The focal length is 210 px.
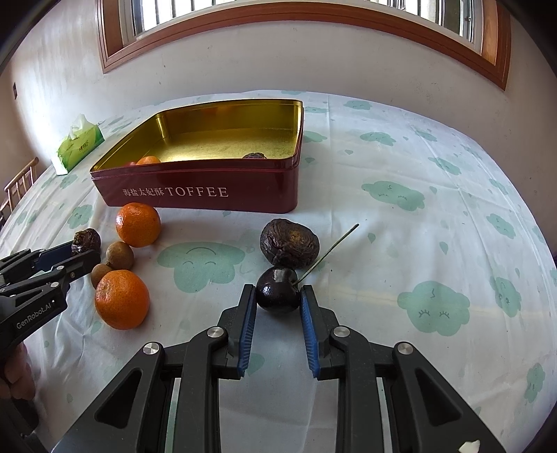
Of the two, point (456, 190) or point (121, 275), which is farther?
point (456, 190)

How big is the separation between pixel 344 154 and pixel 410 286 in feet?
0.58

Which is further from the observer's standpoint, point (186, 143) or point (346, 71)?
point (346, 71)

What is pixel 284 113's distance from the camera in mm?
262

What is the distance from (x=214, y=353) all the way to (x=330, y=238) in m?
0.12

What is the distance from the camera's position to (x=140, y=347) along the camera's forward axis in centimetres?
10.7

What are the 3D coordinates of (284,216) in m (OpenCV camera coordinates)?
(0.005, -0.016, 0.177)

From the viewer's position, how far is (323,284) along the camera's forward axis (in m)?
0.14

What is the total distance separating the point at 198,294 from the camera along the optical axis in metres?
0.13

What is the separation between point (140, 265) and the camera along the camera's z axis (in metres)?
0.15

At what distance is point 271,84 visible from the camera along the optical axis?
53.0 cm

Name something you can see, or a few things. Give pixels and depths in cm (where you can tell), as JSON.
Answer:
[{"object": "wooden chair", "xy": [21, 185]}, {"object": "wrinkled dark fruit", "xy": [290, 243], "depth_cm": 12.8}, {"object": "small dark cherry", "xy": [277, 294], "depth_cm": 10.9}]

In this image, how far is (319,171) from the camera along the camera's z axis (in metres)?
0.22

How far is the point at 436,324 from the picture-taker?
0.365ft

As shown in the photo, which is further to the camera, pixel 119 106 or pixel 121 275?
pixel 119 106

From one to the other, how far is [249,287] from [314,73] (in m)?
0.63

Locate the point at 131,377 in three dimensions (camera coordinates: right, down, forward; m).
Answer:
(-0.050, 0.048, 0.049)

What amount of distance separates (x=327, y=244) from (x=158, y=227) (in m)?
0.14
